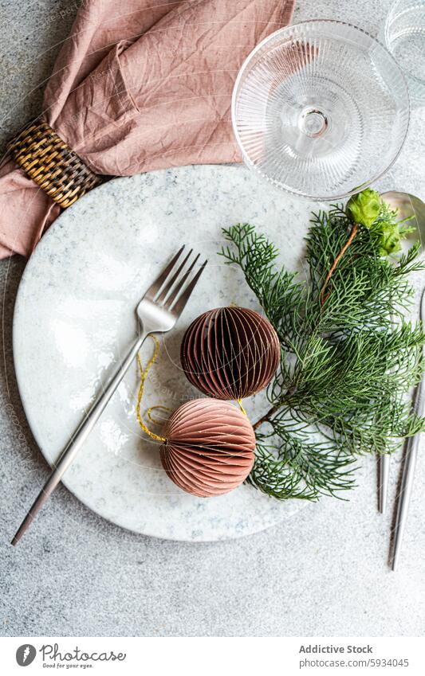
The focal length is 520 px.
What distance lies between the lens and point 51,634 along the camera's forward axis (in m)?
0.39

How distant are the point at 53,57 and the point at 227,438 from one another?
30 cm

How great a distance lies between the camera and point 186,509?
0.38m

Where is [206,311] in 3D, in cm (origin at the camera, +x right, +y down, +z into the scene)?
(0, -2, 37)

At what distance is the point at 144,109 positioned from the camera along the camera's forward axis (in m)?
0.36

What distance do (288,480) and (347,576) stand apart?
4.5 inches

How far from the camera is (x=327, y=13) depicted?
0.40m

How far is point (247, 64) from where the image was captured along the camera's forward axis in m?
0.36

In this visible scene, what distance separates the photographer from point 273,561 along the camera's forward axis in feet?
1.33

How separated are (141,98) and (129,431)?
0.23 metres

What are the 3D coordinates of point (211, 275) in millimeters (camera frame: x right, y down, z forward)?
(-1, -46, 379)

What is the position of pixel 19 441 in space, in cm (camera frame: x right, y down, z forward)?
(-14, 8, 38)

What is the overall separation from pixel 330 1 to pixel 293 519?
40 cm

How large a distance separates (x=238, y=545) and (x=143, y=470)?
99mm

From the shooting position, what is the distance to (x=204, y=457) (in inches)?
13.0

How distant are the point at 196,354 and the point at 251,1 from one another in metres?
0.25

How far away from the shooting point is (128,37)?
1.22 feet

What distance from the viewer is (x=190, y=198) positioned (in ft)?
1.23
